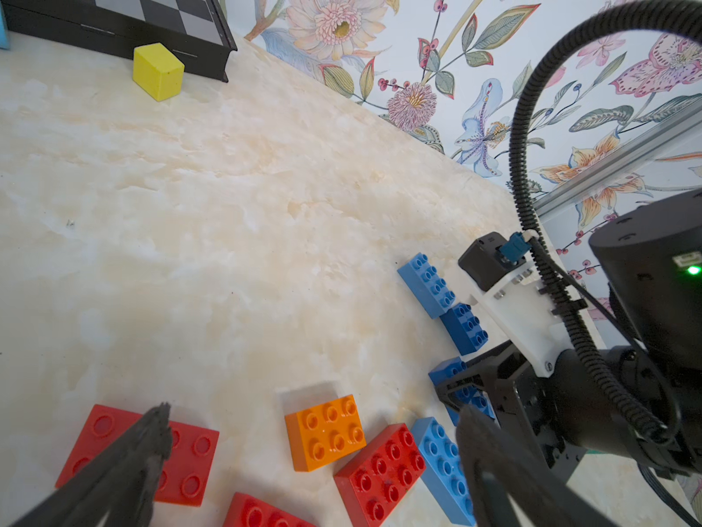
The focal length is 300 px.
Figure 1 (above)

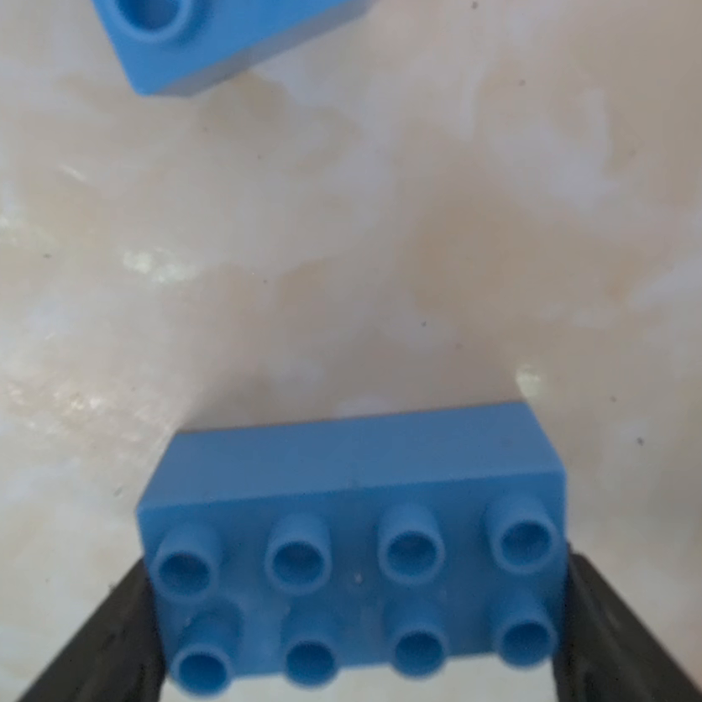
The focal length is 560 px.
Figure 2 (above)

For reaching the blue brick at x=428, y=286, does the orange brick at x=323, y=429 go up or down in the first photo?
up
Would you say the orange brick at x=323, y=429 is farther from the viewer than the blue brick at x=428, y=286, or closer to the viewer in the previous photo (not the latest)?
closer
